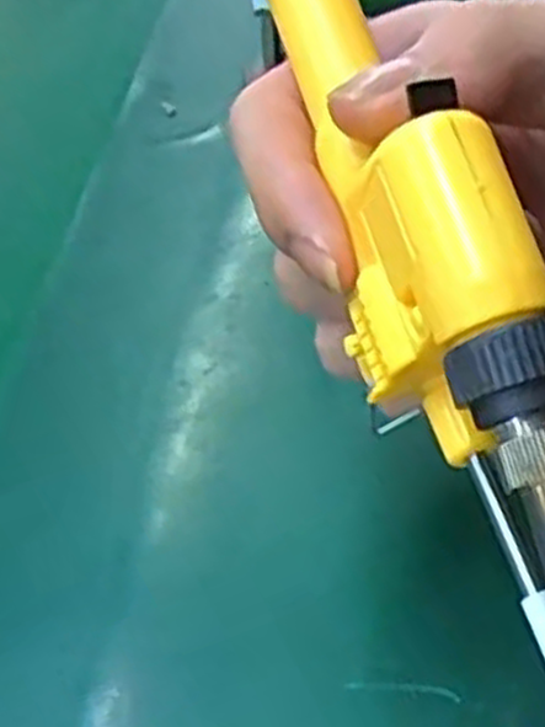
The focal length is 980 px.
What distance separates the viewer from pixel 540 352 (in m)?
0.149

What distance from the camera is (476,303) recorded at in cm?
15.1

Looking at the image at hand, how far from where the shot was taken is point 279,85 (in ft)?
0.677

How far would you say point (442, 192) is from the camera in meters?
0.159

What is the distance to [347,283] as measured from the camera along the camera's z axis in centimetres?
18.1

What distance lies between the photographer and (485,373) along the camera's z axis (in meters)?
0.150

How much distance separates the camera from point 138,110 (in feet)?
1.361

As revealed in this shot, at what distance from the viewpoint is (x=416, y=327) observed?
0.166 metres

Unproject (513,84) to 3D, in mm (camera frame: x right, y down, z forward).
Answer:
(42, -47, 180)

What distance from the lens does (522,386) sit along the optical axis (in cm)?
14.8

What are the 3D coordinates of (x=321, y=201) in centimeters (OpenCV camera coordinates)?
(0.9, -2.8, 18.3)
